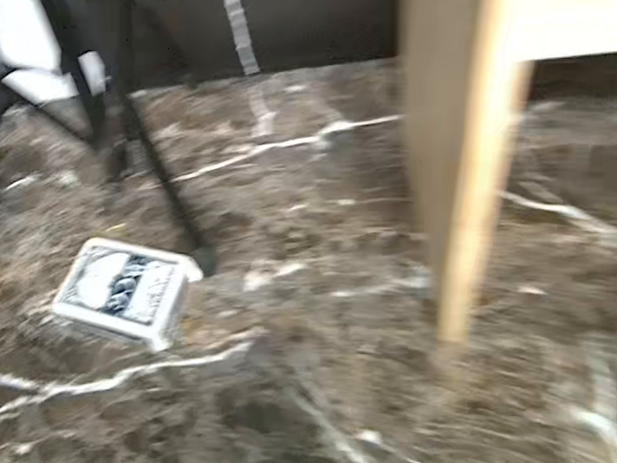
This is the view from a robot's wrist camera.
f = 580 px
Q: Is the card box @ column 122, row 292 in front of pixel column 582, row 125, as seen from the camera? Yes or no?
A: yes
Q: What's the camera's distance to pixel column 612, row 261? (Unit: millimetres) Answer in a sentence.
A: The camera sees pixel column 612, row 261 at a depth of 433 millimeters.
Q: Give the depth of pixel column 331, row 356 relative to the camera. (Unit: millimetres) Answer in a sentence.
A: By my estimate, pixel column 331, row 356 is 399 millimeters from the camera.
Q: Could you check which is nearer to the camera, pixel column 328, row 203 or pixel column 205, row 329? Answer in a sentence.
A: Of the two, pixel column 328, row 203 and pixel column 205, row 329, the one nearest the camera is pixel column 205, row 329.
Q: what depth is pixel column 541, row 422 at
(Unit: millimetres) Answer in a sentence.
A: Pixel column 541, row 422 is at a depth of 371 millimeters.
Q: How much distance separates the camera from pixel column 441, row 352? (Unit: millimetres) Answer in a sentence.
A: Seen from the camera, pixel column 441, row 352 lies at a depth of 398 millimeters.
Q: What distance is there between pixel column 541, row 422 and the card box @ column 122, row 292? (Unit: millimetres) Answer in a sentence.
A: A straight line from pixel column 541, row 422 to the card box @ column 122, row 292 would be 269 millimeters long.
